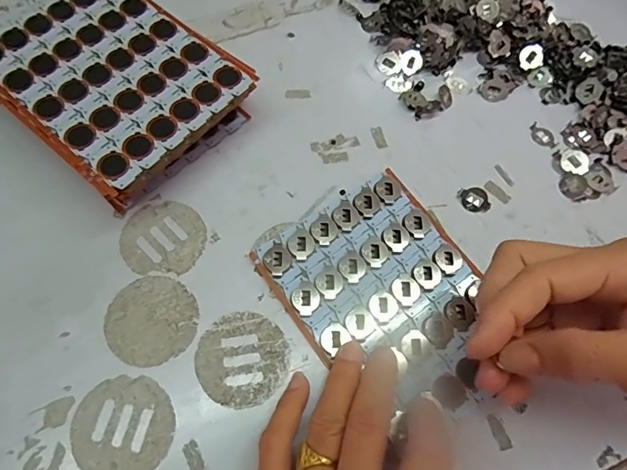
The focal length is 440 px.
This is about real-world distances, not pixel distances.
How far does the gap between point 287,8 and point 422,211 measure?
21.5 centimetres

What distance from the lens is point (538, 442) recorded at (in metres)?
0.25

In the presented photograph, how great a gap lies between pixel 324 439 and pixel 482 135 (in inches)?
9.67

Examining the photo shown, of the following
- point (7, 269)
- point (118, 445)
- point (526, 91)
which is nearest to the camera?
point (118, 445)

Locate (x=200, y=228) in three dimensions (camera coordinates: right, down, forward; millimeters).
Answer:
(-75, -4, 283)

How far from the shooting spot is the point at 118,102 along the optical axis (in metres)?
0.26

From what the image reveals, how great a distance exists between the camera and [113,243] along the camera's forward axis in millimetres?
272

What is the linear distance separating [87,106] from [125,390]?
17.1 cm

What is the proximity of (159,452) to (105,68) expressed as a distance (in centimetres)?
23.3

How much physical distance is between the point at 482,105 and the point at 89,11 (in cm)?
29.2

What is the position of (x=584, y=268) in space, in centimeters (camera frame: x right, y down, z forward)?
(11.9, 1.5, 20.1)

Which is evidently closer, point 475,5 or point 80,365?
point 80,365

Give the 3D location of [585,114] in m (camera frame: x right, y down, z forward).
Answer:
(0.206, -0.091, 0.350)

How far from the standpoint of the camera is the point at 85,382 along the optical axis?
237 millimetres

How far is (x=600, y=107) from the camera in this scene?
0.35 meters

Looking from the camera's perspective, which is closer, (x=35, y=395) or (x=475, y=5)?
(x=35, y=395)

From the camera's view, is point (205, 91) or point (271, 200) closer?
point (205, 91)

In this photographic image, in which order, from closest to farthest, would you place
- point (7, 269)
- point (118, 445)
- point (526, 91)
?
point (118, 445)
point (7, 269)
point (526, 91)

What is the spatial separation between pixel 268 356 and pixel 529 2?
0.36 m

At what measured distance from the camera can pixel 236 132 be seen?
12.41 inches

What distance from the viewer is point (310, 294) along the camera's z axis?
0.27 m

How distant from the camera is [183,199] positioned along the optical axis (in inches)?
11.42

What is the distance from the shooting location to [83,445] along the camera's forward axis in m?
0.22
